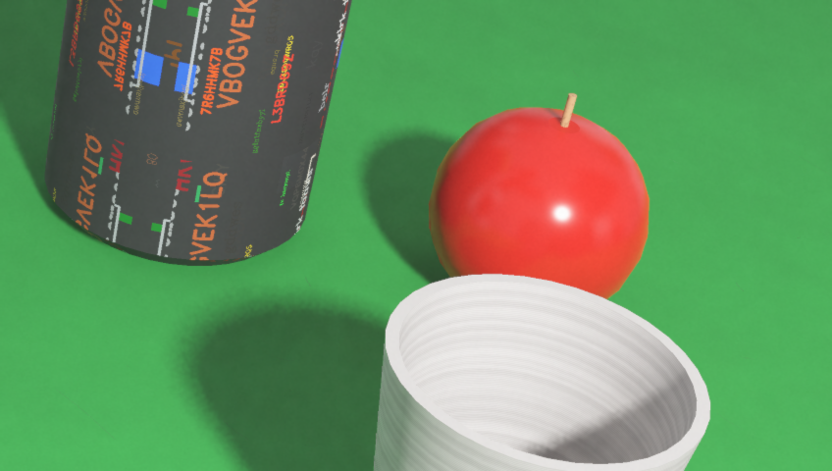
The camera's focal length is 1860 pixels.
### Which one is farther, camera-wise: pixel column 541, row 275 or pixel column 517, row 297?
pixel column 541, row 275

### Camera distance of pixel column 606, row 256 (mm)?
approximately 542 mm

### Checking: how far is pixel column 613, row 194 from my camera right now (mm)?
approximately 541 mm

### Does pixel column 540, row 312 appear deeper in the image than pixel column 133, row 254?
no

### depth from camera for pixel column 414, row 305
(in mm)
approximately 411 mm

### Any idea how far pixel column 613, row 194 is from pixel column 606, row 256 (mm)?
approximately 18 mm

